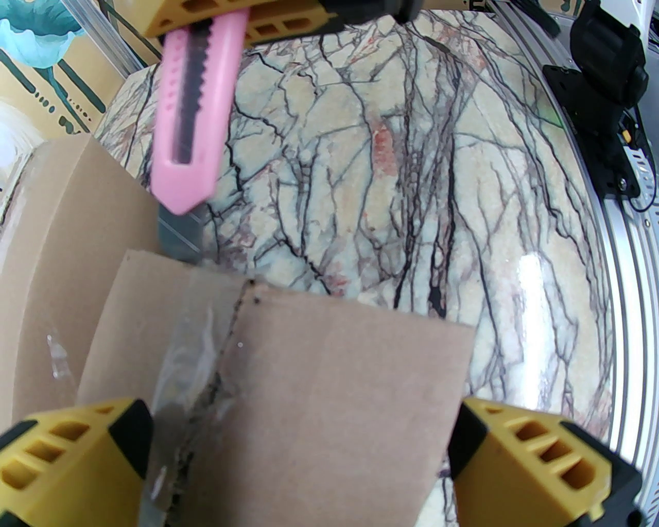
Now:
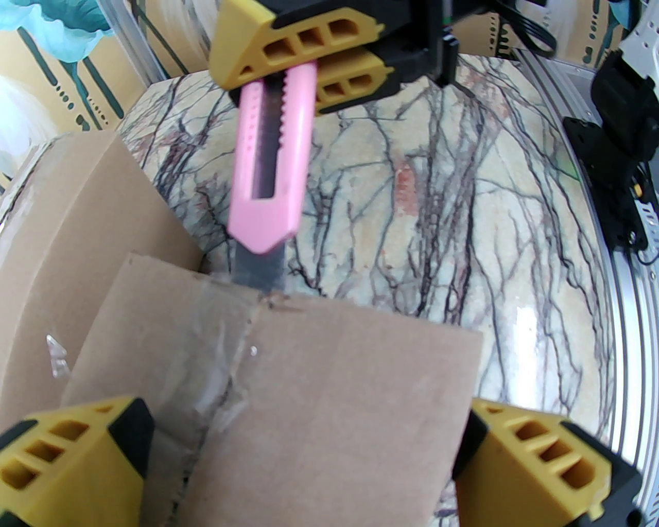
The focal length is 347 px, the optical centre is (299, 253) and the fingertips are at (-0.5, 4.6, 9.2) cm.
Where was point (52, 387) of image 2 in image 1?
[55, 388]
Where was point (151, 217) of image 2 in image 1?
[135, 209]
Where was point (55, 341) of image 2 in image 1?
[56, 342]
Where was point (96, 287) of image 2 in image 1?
[89, 283]
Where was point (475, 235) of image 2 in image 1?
[457, 190]
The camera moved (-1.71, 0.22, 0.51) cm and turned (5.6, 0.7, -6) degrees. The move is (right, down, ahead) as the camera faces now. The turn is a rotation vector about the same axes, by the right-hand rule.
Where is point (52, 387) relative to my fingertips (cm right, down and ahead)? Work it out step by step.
Match in image 1: (55, 388)
Lens distortion: too large to triangulate
Depth: about 14.9 cm
Right of the camera: about -14.6 cm
Down from the camera: about 8.0 cm
From the fingertips = (right, down, depth) - fingertips = (-14.6, 8.0, 14.9) - (-0.5, 4.6, 9.2) = (-14.1, 3.4, 5.7) cm
Between the fingers? no
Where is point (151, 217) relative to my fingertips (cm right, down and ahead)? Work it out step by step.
Match in image 1: (135, 209)
Lens distortion: too large to triangulate
Depth: about 24.3 cm
Right of the camera: about -11.2 cm
Down from the camera: about -2.7 cm
From the fingertips = (right, down, depth) - fingertips = (-11.2, -2.7, 24.3) - (-0.5, 4.6, 9.2) = (-10.7, -7.3, 15.1) cm
Between the fingers? no
